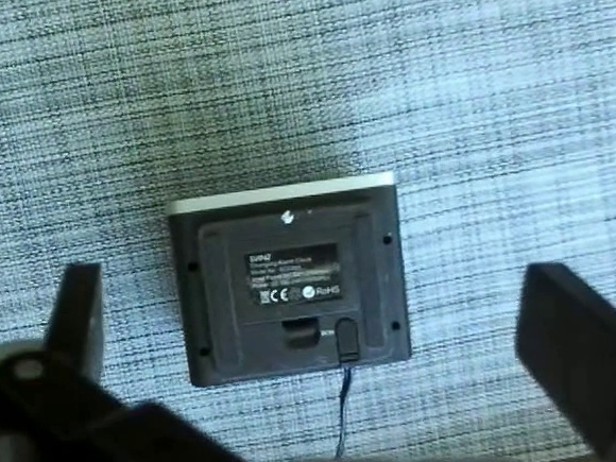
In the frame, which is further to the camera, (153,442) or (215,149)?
(215,149)

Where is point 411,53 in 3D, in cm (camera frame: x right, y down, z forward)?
(4.9, -8.6, 38.7)

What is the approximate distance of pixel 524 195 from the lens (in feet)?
1.361

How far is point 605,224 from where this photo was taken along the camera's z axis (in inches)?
16.79

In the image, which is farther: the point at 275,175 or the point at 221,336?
the point at 275,175

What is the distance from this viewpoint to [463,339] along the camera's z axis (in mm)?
429

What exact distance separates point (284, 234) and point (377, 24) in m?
0.123

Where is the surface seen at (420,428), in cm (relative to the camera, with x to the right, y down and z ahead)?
(5.7, 10.4, 43.5)

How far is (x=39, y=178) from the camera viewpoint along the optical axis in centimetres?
36.7

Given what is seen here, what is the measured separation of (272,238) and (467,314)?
14.6cm

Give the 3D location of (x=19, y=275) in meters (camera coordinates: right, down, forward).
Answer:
(-0.145, 0.023, 0.378)

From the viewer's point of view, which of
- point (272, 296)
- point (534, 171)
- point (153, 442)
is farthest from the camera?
point (534, 171)

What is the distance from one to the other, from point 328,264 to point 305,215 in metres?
0.024

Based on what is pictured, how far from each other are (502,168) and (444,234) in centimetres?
4.3

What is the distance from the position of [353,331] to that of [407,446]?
0.407 feet

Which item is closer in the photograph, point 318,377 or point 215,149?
point 215,149

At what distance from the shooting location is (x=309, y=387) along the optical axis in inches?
16.55

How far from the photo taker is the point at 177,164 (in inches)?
14.89

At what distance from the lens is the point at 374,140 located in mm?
394

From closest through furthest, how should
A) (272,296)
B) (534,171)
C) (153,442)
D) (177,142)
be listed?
1. (153,442)
2. (272,296)
3. (177,142)
4. (534,171)

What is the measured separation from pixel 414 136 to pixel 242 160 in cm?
8.5

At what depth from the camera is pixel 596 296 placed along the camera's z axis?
5.98 inches

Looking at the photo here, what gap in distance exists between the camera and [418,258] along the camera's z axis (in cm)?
41.3
